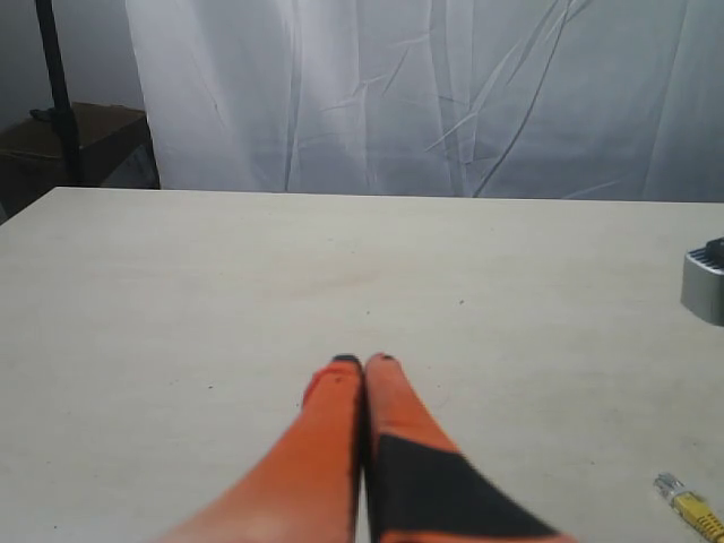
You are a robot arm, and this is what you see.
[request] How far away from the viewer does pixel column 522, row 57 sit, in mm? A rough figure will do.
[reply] approximately 728 mm
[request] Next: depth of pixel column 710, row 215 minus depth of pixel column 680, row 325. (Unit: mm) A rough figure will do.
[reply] approximately 192 mm
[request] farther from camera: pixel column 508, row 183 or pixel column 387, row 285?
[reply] pixel column 508, row 183
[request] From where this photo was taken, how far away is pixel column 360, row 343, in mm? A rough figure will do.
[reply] approximately 437 mm
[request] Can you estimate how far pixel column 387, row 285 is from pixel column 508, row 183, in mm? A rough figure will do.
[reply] approximately 387 mm
